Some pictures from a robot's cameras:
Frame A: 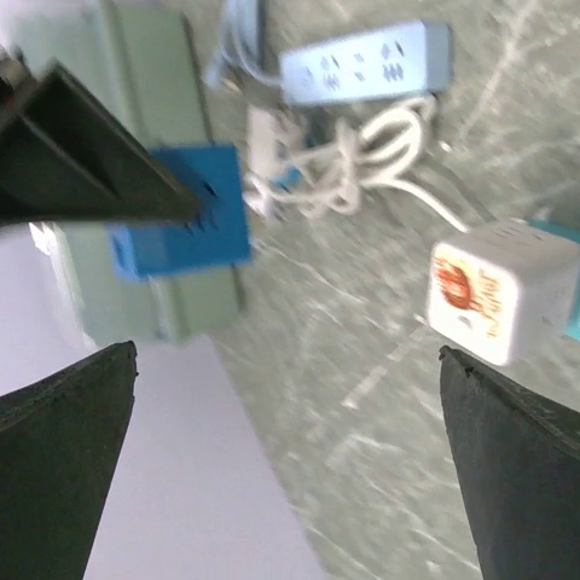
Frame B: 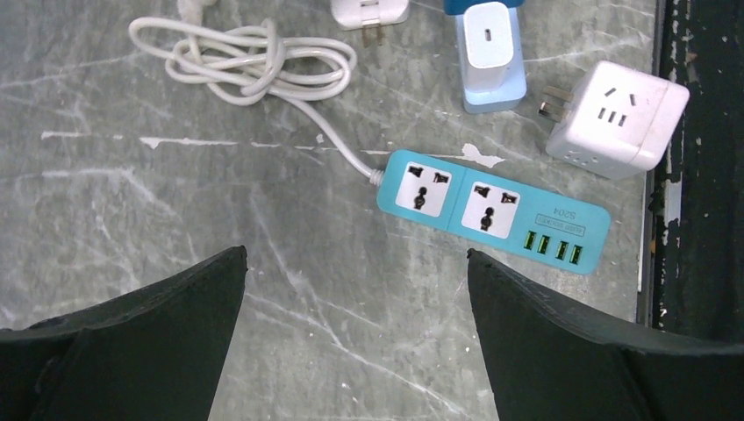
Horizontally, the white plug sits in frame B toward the right.
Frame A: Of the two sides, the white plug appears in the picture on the right.
